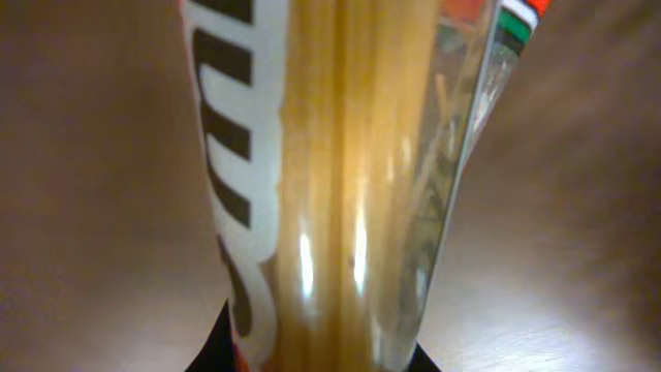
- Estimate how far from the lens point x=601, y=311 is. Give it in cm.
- Close to 25.3 centimetres.
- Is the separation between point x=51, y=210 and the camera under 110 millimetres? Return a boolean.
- False
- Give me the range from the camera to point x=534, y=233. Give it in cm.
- That's 24.9 centimetres.
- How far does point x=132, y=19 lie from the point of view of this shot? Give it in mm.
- Roughly 231 millimetres.
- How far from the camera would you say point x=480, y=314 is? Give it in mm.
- 249 millimetres from the camera.
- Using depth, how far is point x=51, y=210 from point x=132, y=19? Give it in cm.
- Around 14.5 centimetres, point to point.
